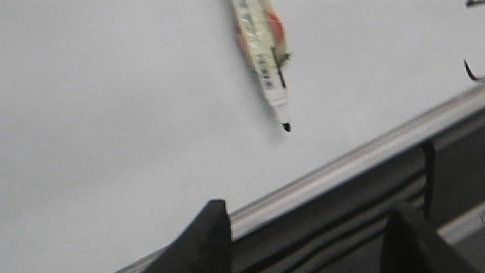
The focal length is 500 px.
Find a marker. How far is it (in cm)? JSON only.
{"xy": [263, 48], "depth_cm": 30.9}
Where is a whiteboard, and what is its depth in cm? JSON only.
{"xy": [127, 115], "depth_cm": 30.5}
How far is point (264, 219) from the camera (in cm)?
35.5
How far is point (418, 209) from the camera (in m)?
0.569
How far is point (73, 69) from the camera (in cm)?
28.9
